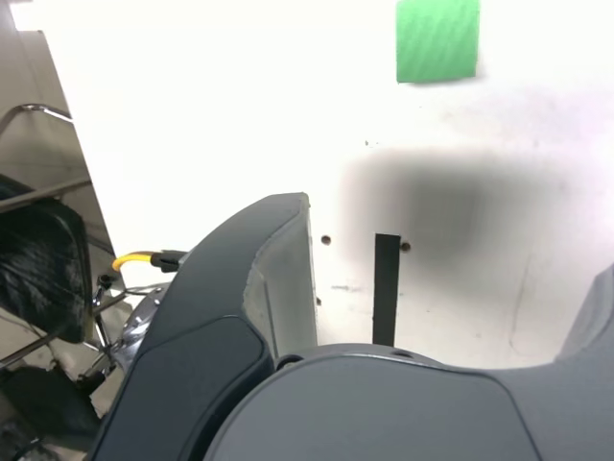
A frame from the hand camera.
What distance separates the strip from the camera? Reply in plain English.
It's about 317 millimetres away.
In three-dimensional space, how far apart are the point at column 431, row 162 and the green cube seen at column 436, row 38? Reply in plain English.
Best guess: 88 millimetres.
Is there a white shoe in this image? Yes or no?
No.
